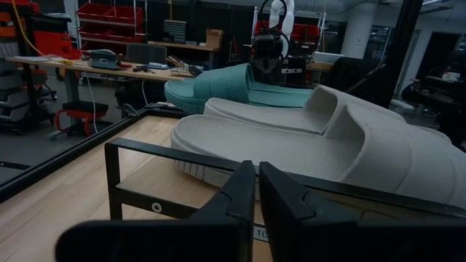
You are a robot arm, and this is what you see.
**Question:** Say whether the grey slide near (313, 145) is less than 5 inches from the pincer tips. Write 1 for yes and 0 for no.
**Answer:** 1

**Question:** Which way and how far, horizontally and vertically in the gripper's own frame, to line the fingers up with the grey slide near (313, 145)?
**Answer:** 2.2 inches to the right, 0.9 inches down

